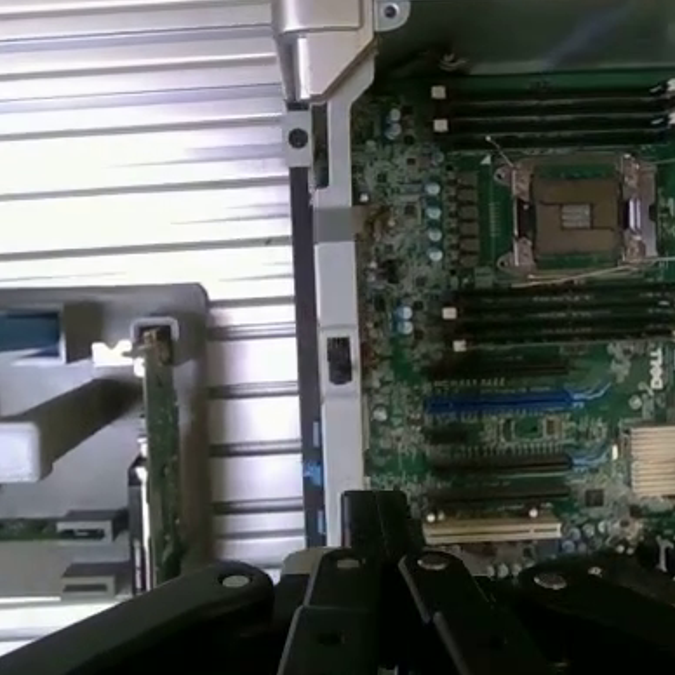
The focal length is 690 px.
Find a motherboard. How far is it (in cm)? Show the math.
Pixel: (580, 253)
Opposite edges: (571, 75), (591, 548)
Span in the image = √((591 − 571)² + (548 − 75)²) = 473 px
Real span ≈ 30.3 cm
Depth = focal length × real span / span in the image = 690 × 30.3 / 473 = 44.2 cm
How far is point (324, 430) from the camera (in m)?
0.288
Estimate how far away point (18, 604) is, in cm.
46.0
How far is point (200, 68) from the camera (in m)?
0.449
